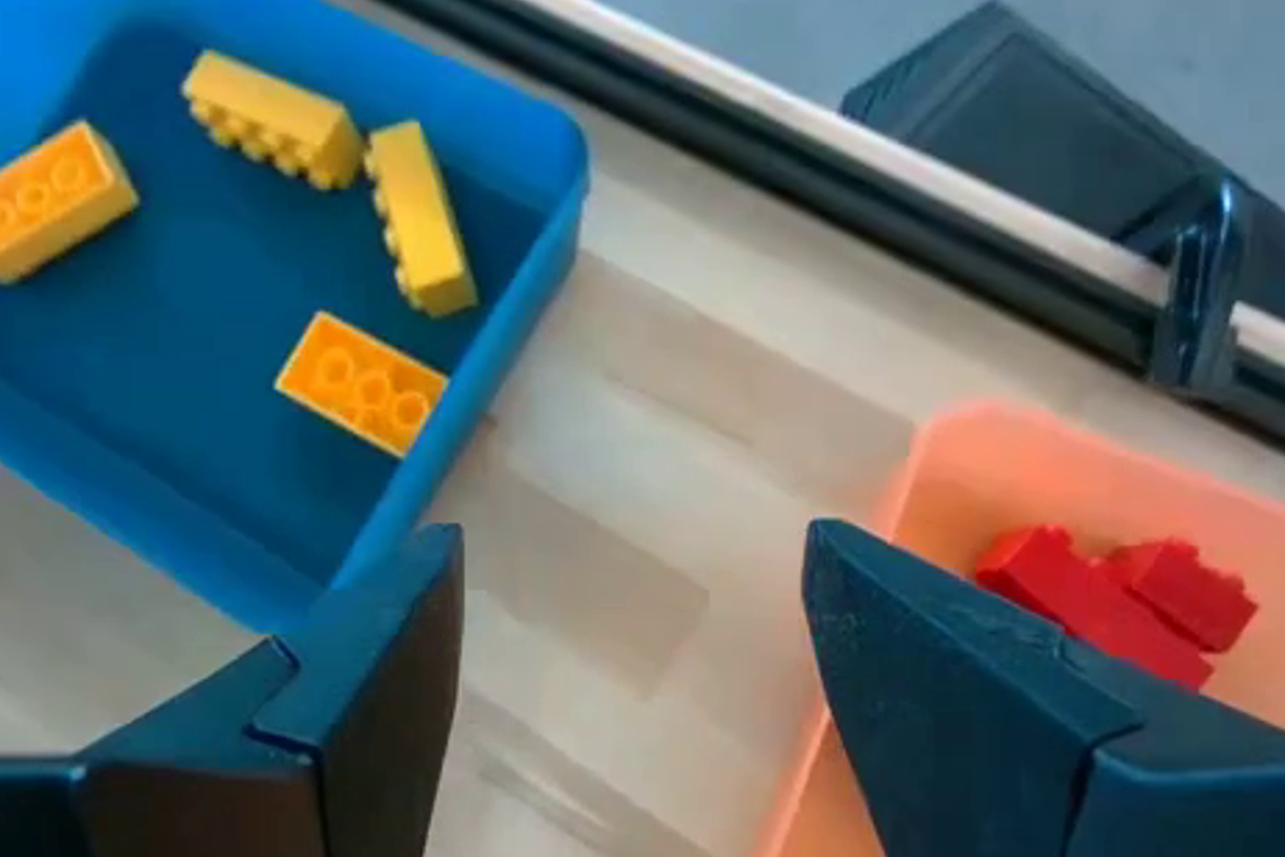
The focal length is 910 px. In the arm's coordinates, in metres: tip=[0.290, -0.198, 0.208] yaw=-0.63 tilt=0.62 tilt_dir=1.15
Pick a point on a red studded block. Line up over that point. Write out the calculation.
Red studded block: pixel (1197, 599)
Spot straight below the gripper: (695, 626)
Error right in the image: about 0.153 m
Error up in the image: about 0.006 m
Image right, in the arm's axes = (cos(yaw), sin(yaw)) = (cos(-0.63), sin(-0.63)) = (0.808, -0.589)
Image up, in the arm's axes = (-sin(yaw), cos(yaw)) = (0.589, 0.808)
Move = error right * image right + error up * image up = 0.153 * (0.808, -0.589) + 0.006 * (0.589, 0.808) = (0.127, -0.085) m
Goal = tip + move = (0.290, -0.198) + (0.127, -0.085) = (0.417, -0.283) m
Length of the move = sqrt(0.127^2 + (-0.085)^2) = 0.153 m
Lined up already (within 0.02 m)? 0.153 >= 0.02, so no
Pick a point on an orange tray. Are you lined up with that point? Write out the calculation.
Orange tray: pixel (1005, 468)
Spot straight below the gripper: (695, 626)
Error right in the image: about 0.102 m
Error up in the image: about 0.048 m
Image right, in the arm's axes = (cos(yaw), sin(yaw)) = (cos(-0.63), sin(-0.63)) = (0.808, -0.589)
Image up, in the arm's axes = (-sin(yaw), cos(yaw)) = (0.589, 0.808)
Move = error right * image right + error up * image up = 0.102 * (0.808, -0.589) + 0.048 * (0.589, 0.808) = (0.111, -0.021) m
Goal = tip + move = (0.290, -0.198) + (0.111, -0.021) = (0.401, -0.219) m
Length of the move = sqrt(0.111^2 + (-0.021)^2) = 0.113 m
Lined up (within 0.02 m)? 0.113 >= 0.02, so no
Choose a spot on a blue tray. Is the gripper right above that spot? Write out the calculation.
Blue tray: pixel (95, 368)
Spot straight below the gripper: (695, 626)
Error right in the image: about -0.233 m
Error up in the image: about 0.099 m
Image right, in the arm's axes = (cos(yaw), sin(yaw)) = (cos(-0.63), sin(-0.63)) = (0.808, -0.589)
Image up, in the arm's axes = (-sin(yaw), cos(yaw)) = (0.589, 0.808)
Move = error right * image right + error up * image up = -0.233 * (0.808, -0.589) + 0.099 * (0.589, 0.808) = (-0.130, 0.217) m
Goal = tip + move = (0.290, -0.198) + (-0.130, 0.217) = (0.160, 0.019) m
Length of the move = sqrt((-0.130)^2 + 0.217^2) = 0.253 m
Lined up (within 0.02 m)? 0.253 >= 0.02, so no
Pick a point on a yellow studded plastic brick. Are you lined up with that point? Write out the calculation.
Yellow studded plastic brick: pixel (59, 196)
Spot straight below the gripper: (695, 626)
Error right in the image: about -0.241 m
Error up in the image: about 0.163 m
Image right, in the arm's axes = (cos(yaw), sin(yaw)) = (cos(-0.63), sin(-0.63)) = (0.808, -0.589)
Image up, in the arm's axes = (-sin(yaw), cos(yaw)) = (0.589, 0.808)
Move = error right * image right + error up * image up = -0.241 * (0.808, -0.589) + 0.163 * (0.589, 0.808) = (-0.099, 0.274) m
Goal = tip + move = (0.290, -0.198) + (-0.099, 0.274) = (0.191, 0.076) m
Length of the move = sqrt((-0.099)^2 + 0.274^2) = 0.291 m
Lined up (within 0.02 m)? 0.291 >= 0.02, so no
